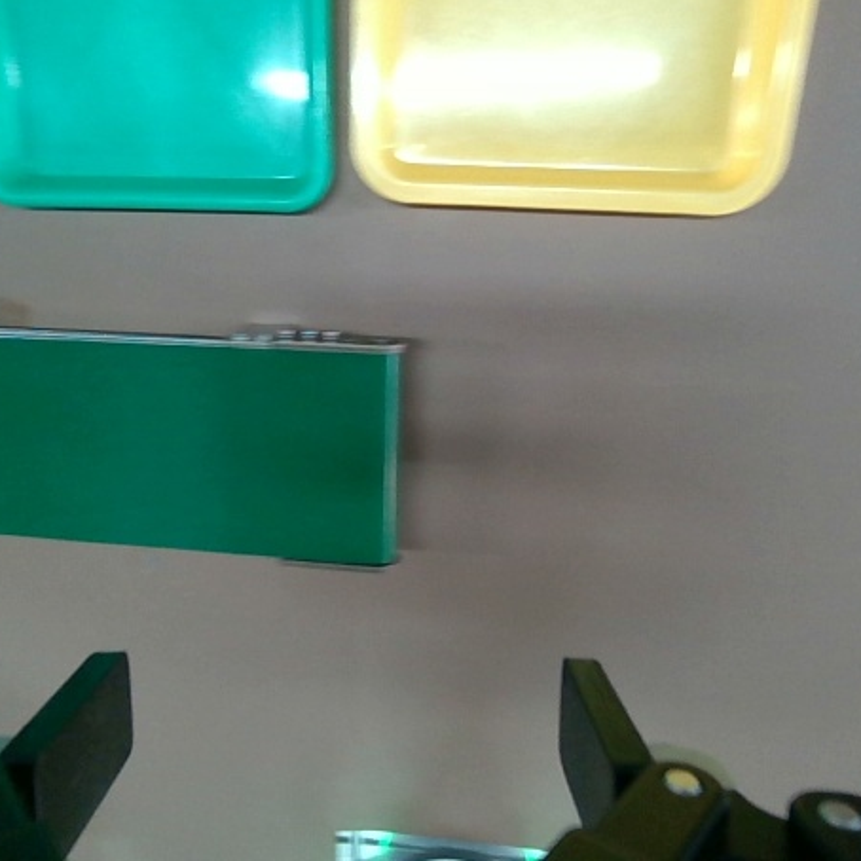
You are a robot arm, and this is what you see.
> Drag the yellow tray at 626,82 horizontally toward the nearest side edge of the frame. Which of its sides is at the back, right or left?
left
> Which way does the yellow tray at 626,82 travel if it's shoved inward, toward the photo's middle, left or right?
left
